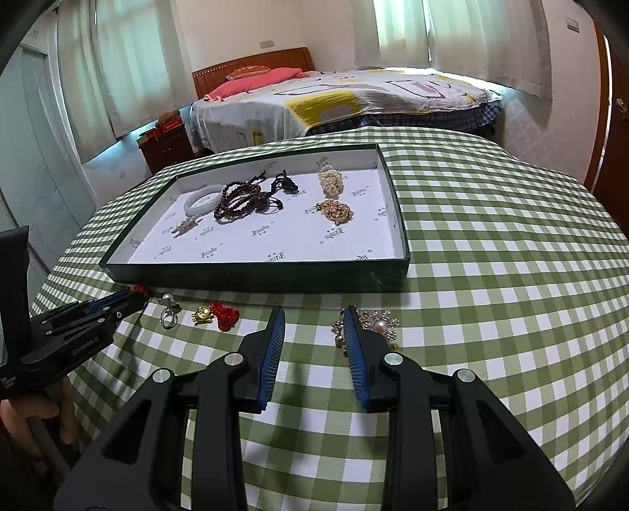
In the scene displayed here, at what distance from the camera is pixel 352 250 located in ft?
0.675

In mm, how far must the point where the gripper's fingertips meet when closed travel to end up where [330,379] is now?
40

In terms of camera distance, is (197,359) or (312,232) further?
(312,232)

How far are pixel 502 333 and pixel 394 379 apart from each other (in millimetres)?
125

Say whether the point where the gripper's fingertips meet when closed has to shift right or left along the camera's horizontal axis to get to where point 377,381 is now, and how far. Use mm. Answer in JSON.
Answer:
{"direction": "right", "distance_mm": 18}

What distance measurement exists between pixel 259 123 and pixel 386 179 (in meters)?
0.591

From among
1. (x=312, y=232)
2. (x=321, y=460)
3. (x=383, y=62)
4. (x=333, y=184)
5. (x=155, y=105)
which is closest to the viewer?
(x=321, y=460)

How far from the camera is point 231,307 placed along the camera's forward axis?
0.183 metres

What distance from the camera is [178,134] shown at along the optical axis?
170.3cm

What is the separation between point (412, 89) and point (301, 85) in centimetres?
49.5

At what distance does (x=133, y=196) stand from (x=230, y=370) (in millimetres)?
589

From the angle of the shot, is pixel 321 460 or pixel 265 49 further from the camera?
pixel 265 49

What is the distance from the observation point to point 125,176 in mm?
1841

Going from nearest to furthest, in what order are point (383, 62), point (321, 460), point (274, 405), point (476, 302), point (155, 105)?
point (321, 460) < point (274, 405) < point (476, 302) < point (383, 62) < point (155, 105)

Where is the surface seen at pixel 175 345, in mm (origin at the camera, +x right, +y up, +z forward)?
(-112, -74, 162)

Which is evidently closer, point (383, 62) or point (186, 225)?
point (186, 225)

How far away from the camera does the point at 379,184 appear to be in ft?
0.906

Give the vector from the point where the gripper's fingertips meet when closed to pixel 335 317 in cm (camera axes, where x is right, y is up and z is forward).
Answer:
(1.3, -0.8, 3.4)

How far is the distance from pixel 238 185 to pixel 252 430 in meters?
0.314

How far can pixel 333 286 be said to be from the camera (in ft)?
0.560

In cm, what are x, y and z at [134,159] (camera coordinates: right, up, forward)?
(-182.5, 95.5, 181.7)

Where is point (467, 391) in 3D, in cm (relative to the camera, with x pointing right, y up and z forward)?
(4.4, -4.0, 5.2)

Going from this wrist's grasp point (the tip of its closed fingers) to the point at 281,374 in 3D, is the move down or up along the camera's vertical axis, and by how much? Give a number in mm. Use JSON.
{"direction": "down", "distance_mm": 39}

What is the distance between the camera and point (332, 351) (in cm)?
14.6

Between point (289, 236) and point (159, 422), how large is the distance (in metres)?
0.202

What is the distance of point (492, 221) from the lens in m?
0.206

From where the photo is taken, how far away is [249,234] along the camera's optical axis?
0.807 feet
